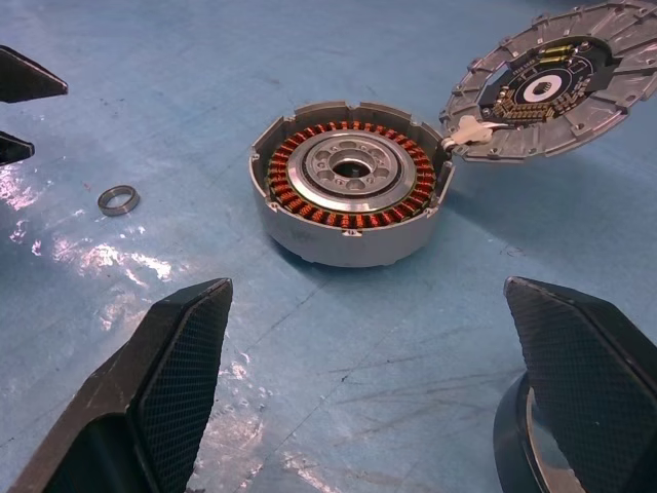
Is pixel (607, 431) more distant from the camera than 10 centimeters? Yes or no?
No.
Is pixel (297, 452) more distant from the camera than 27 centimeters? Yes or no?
No.
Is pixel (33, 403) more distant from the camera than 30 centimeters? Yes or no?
No.
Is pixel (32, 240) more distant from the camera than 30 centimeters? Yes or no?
No.
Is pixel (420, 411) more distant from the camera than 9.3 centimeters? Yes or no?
Yes.
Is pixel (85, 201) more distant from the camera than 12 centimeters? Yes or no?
Yes.
